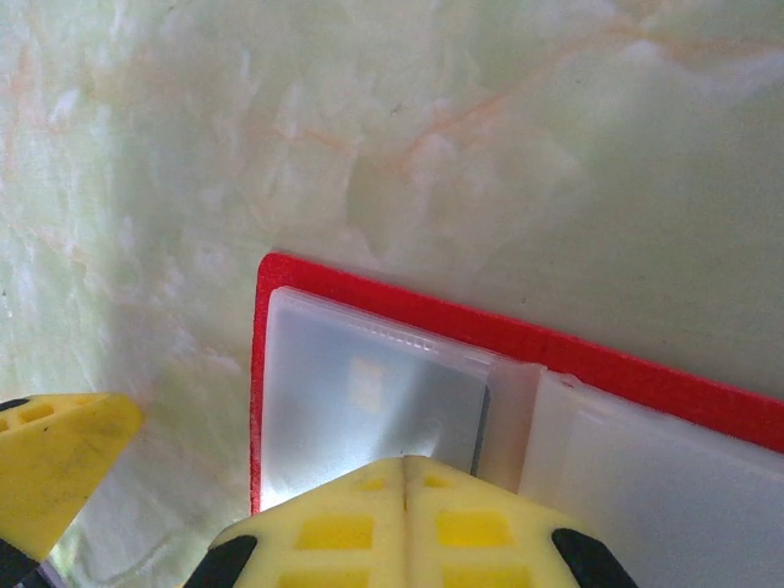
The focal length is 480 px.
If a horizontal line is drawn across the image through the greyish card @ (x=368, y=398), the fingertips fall below it.
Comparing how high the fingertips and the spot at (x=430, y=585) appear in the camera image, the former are higher.
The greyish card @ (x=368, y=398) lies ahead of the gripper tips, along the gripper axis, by 13 millimetres.
